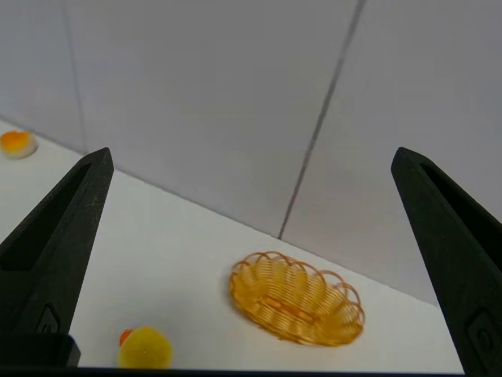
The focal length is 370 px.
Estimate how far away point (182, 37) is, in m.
0.48
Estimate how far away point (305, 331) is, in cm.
47.6
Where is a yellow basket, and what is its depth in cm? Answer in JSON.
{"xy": [293, 298], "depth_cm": 50.8}
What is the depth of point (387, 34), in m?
0.37
